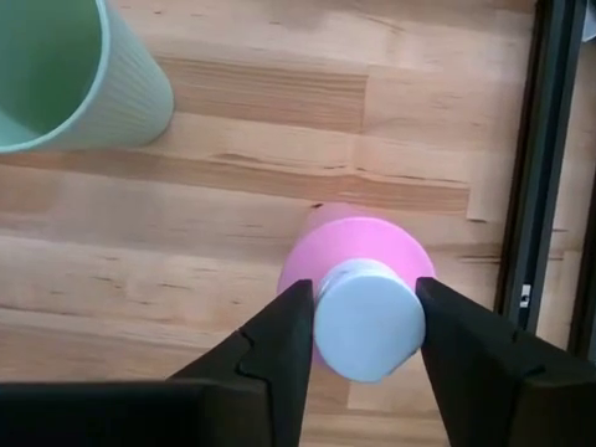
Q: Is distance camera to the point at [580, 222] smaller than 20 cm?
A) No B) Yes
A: A
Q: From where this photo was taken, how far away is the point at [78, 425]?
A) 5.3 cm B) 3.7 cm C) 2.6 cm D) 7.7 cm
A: B
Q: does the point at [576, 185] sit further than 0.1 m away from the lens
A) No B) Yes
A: B
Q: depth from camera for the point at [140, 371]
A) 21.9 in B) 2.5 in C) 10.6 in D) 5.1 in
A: C
